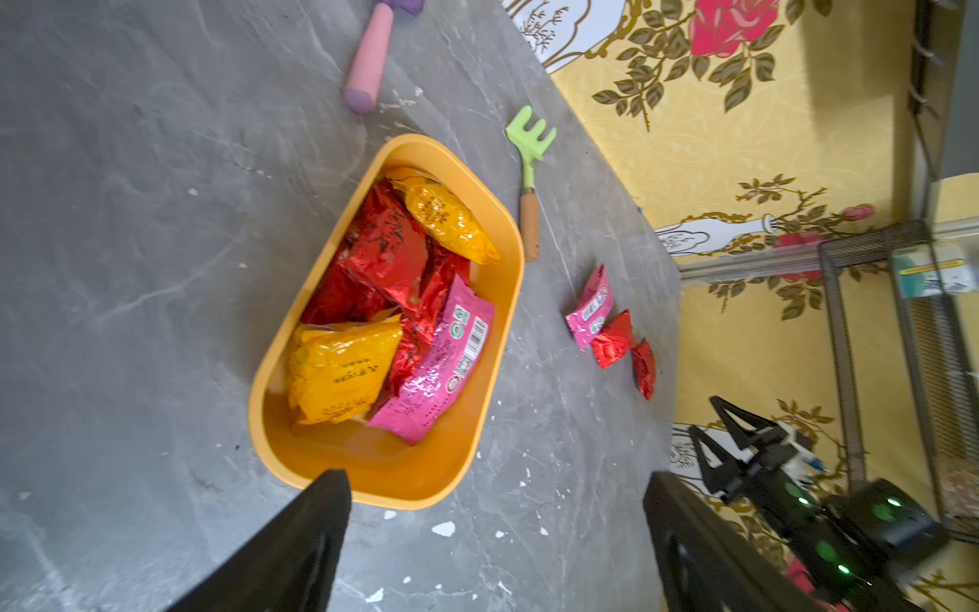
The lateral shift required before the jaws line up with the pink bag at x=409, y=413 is 7 cm to the left.
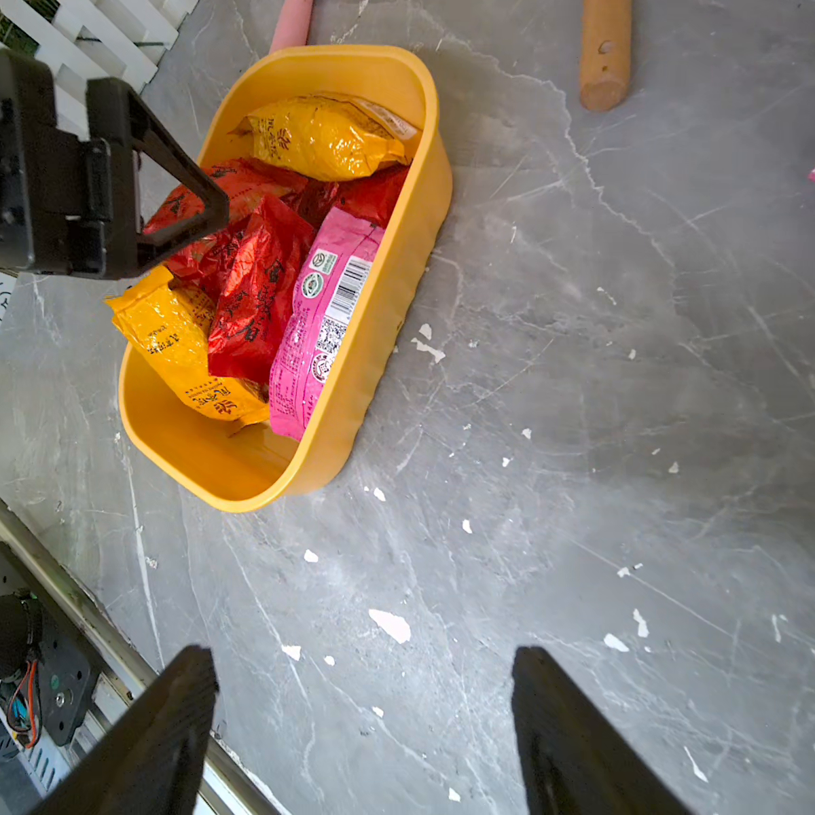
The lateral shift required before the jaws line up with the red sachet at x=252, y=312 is 6 cm to the left.
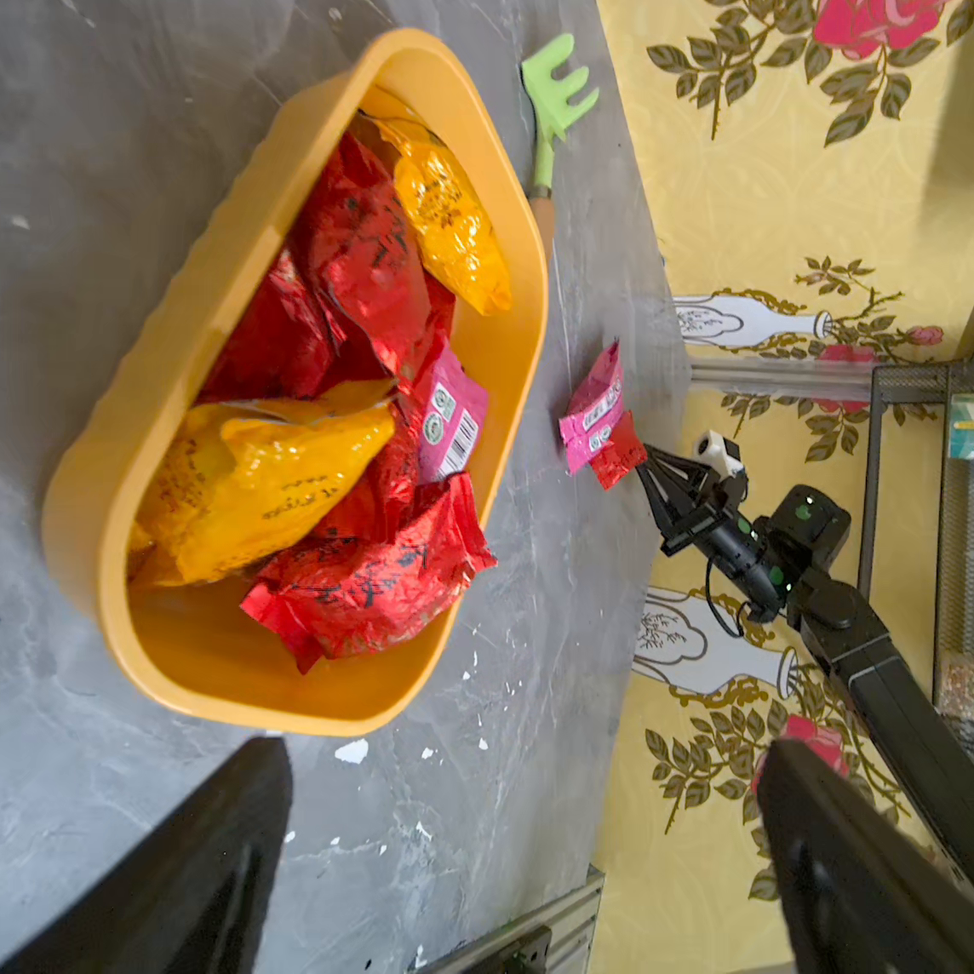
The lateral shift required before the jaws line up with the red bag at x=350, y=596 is 6 cm to the left.
